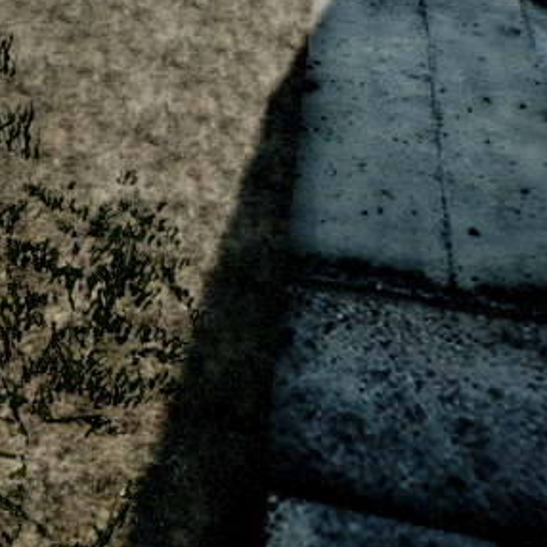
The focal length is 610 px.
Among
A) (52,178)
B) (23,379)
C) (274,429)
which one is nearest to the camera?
(23,379)

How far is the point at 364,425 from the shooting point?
3.75 metres

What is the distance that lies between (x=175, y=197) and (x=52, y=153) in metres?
0.90

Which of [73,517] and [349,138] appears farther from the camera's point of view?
[349,138]

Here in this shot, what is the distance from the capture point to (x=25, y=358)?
3.19 meters

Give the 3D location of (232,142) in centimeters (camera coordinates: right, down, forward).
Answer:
(-35, -105, 491)

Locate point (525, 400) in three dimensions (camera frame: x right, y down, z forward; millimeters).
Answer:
(1498, 775, 4022)

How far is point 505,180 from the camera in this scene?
5280mm

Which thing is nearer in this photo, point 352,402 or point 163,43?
point 352,402

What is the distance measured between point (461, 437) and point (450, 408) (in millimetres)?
182

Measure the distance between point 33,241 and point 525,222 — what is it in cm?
364

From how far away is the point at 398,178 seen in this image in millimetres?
5137

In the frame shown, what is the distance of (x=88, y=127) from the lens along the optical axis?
14.2 ft

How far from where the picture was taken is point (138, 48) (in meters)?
5.06

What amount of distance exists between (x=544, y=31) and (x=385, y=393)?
5.00 m

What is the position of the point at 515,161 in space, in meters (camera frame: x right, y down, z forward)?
(1.97, -0.94, 5.44)

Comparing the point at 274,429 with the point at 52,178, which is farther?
the point at 52,178

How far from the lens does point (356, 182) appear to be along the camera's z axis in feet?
16.6

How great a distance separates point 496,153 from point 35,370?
4.17 m

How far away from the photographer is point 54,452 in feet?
9.85

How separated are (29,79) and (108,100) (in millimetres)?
598

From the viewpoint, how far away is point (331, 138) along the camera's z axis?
211 inches

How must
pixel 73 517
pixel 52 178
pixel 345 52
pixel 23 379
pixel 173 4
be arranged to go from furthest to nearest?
1. pixel 345 52
2. pixel 173 4
3. pixel 52 178
4. pixel 23 379
5. pixel 73 517
